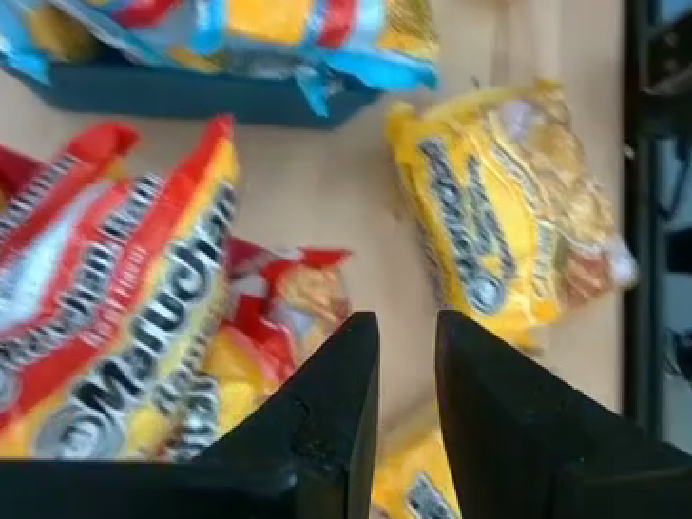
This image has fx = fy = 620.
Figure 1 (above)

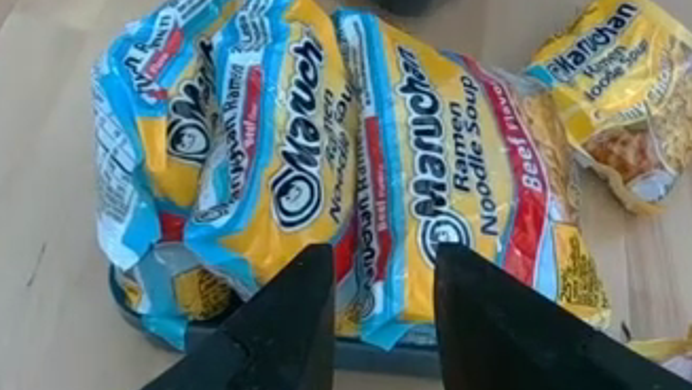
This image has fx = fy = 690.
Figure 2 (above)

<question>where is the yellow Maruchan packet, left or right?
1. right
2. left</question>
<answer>1.</answer>
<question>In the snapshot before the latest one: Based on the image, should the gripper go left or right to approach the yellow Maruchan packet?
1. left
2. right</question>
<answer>2.</answer>
